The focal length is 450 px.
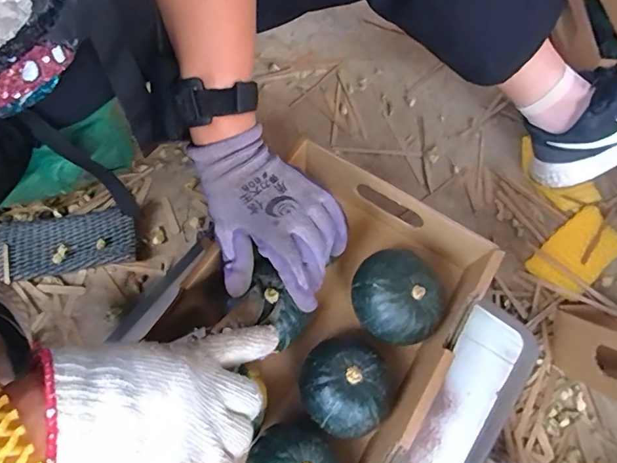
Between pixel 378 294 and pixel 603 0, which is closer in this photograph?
pixel 378 294

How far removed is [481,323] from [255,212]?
263 millimetres

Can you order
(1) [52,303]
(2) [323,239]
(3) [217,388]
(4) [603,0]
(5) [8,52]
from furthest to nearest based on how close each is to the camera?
(4) [603,0], (1) [52,303], (2) [323,239], (3) [217,388], (5) [8,52]

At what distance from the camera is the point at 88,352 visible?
0.266 m

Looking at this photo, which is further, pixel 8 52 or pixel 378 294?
pixel 378 294

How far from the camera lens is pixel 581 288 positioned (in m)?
0.546

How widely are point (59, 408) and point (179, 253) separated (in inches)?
13.44

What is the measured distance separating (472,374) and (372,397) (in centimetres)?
12.1

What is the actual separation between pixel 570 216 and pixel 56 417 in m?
0.617

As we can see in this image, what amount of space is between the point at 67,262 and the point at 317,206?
0.342 meters

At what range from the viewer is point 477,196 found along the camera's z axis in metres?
0.631

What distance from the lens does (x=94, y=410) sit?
24.4 cm

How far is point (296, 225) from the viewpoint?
35.8cm

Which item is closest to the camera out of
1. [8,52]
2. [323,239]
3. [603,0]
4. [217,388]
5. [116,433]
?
[8,52]

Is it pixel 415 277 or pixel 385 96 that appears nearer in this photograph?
pixel 415 277

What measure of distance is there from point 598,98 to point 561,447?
38.6cm

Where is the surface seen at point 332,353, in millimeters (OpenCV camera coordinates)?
(20, 101, 384)

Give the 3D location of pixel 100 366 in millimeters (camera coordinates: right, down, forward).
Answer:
(-122, 78, 261)

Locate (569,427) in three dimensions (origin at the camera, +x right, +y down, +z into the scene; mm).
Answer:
(277, 208, 509)

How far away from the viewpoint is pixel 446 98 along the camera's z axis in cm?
68.3

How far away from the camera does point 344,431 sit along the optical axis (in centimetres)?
36.8

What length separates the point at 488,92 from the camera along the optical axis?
2.299 feet

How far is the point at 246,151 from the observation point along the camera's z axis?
35.2cm
